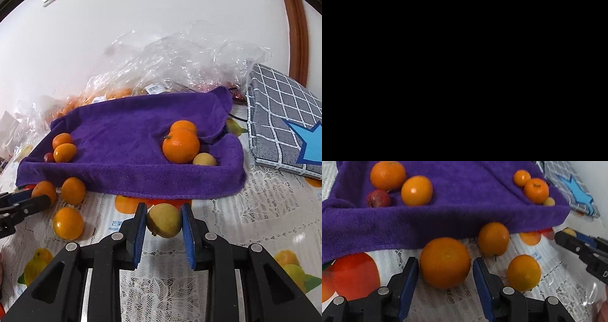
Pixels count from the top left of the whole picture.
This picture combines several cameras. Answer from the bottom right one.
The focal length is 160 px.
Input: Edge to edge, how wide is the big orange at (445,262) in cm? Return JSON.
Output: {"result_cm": 3.8}
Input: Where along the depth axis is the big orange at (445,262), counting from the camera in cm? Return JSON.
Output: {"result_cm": 10.5}
